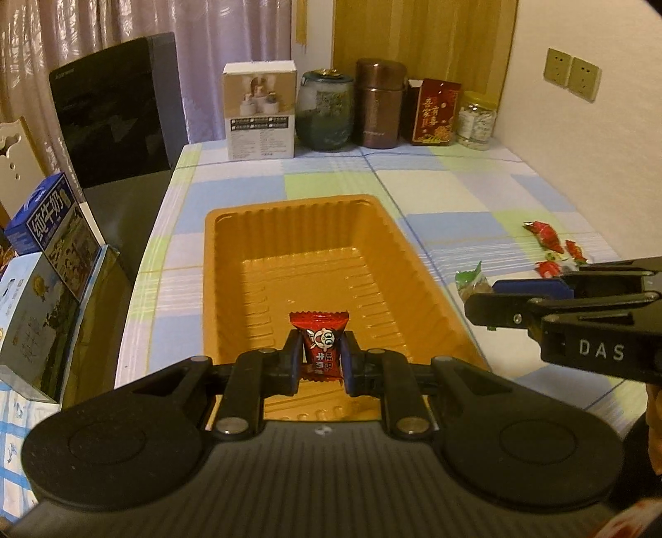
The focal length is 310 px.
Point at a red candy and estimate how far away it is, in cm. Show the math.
Location: (320, 329)
Opposite edges: (319, 312), (319, 380)
Apparent size = 380 − 312 = 68 px
Physical size ≈ 3.4 cm
Depth = focal length × physical size ÷ apparent size = 310 × 3.4 ÷ 68 = 15.5 cm
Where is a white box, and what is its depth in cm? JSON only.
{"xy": [258, 90], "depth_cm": 48.6}
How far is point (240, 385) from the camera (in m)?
0.079
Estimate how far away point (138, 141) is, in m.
0.663
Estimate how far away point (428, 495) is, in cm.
3.9
